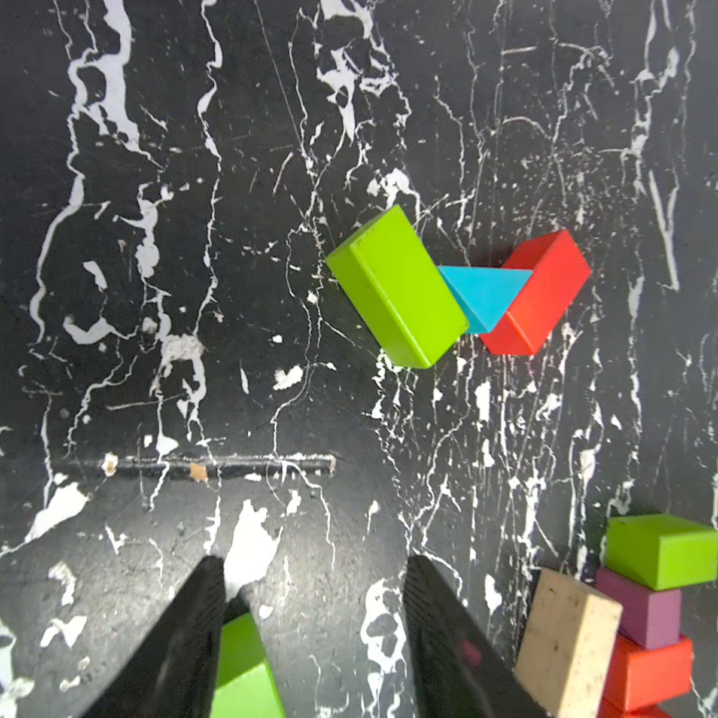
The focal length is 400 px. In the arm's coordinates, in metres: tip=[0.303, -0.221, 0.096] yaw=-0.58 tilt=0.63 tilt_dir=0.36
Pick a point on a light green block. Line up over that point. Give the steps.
Light green block: pixel (243, 686)
Where the gripper would land: (241, 484)
Offset right in the image ≈ -0.004 m
Offset up in the image ≈ -0.059 m
Image right, in the arm's axes = (cos(yaw), sin(yaw)) = (cos(-0.58), sin(-0.58)) = (0.836, -0.548)
Image up, in the arm's axes = (-sin(yaw), cos(yaw)) = (0.548, 0.836)
Move = offset right * image right + offset up * image up = -0.004 * (0.836, -0.548) + (-0.059) * (0.548, 0.836) = (-0.036, -0.047) m
Goal = tip + move = (0.303, -0.221) + (-0.036, -0.047) = (0.267, -0.268) m
Distance to move = sqrt((-0.036)^2 + (-0.047)^2) = 0.059 m
Lined up before the move (within 0.02 m)? 0.059 >= 0.02, so no
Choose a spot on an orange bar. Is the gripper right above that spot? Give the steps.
Orange bar: pixel (650, 677)
Where the gripper would land: (241, 484)
Offset right in the image ≈ 0.218 m
Offset up in the image ≈ -0.114 m
Image right, in the arm's axes = (cos(yaw), sin(yaw)) = (cos(-0.58), sin(-0.58)) = (0.836, -0.548)
Image up, in the arm's axes = (-sin(yaw), cos(yaw)) = (0.548, 0.836)
Move = offset right * image right + offset up * image up = 0.218 * (0.836, -0.548) + (-0.114) * (0.548, 0.836) = (0.120, -0.215) m
Goal = tip + move = (0.303, -0.221) + (0.120, -0.215) = (0.423, -0.436) m
Distance to move = sqrt(0.120^2 + (-0.215)^2) = 0.246 m
Lined up (within 0.02 m)? 0.246 >= 0.02, so no
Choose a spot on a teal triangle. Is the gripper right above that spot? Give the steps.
Teal triangle: pixel (483, 288)
Where the gripper would land: (241, 484)
Offset right in the image ≈ 0.101 m
Offset up in the image ≈ 0.079 m
Image right, in the arm's axes = (cos(yaw), sin(yaw)) = (cos(-0.58), sin(-0.58)) = (0.836, -0.548)
Image up, in the arm's axes = (-sin(yaw), cos(yaw)) = (0.548, 0.836)
Move = offset right * image right + offset up * image up = 0.101 * (0.836, -0.548) + 0.079 * (0.548, 0.836) = (0.128, 0.011) m
Goal = tip + move = (0.303, -0.221) + (0.128, 0.011) = (0.431, -0.210) m
Distance to move = sqrt(0.128^2 + 0.011^2) = 0.128 m
Lined up (within 0.02 m)? 0.128 >= 0.02, so no
